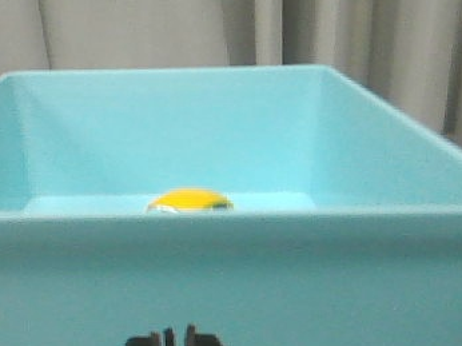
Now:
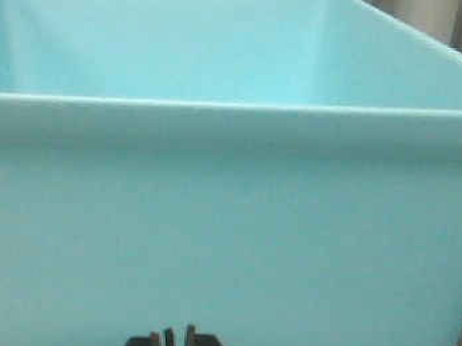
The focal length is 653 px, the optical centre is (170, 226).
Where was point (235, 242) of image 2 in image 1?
[239, 327]
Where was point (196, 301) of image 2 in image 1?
out of view
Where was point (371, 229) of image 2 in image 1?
[367, 309]
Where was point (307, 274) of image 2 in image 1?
out of view
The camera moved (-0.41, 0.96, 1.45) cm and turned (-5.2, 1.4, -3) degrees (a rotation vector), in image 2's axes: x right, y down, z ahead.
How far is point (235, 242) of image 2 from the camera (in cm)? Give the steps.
Match in image 1: (239, 327)
Lens distortion: small
Without the rotation = (239, 327) rotated by (5.2, -1.4, 3) degrees = (219, 270)
Disparity in y = 270 - 242 = 28 px
Pixels from centre = 270 - 226 = 44 px
Depth = (focal length * move down - pixels from centre * move ahead) / disparity = (653 * 0.96 - 44 * 1.45) / 28 = (626.88 - 63.8) / 28 = 563.08 / 28 = 20.1 cm
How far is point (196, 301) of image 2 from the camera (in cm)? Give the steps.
Match in image 1: out of view, so can't triangulate
Depth: about 21.5 cm
